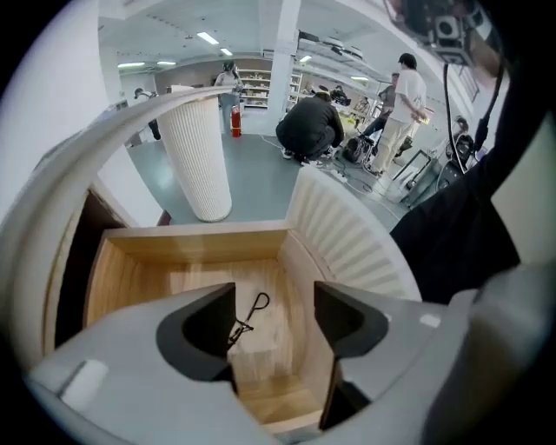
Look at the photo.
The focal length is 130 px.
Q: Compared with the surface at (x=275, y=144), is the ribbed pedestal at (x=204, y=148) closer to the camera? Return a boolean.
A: True
